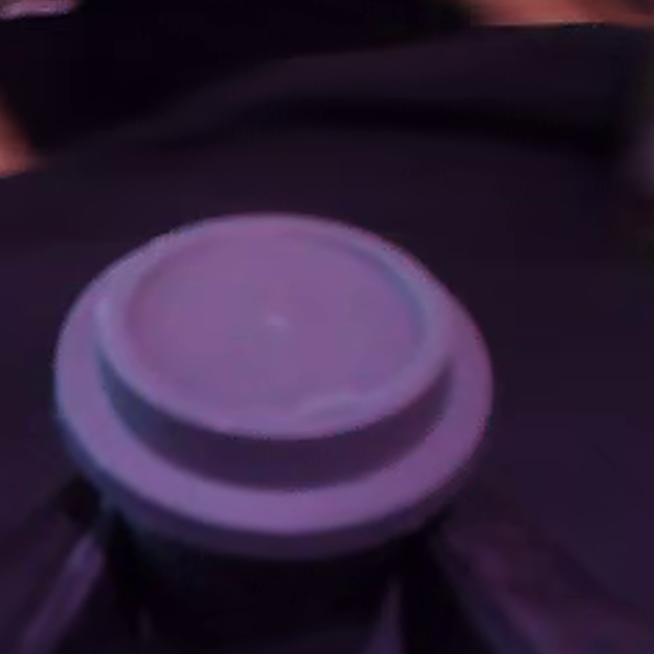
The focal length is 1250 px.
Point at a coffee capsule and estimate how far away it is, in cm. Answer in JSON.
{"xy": [276, 377], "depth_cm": 9.5}
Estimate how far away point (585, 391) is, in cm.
28.7
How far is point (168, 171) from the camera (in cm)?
33.3
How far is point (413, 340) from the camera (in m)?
0.098
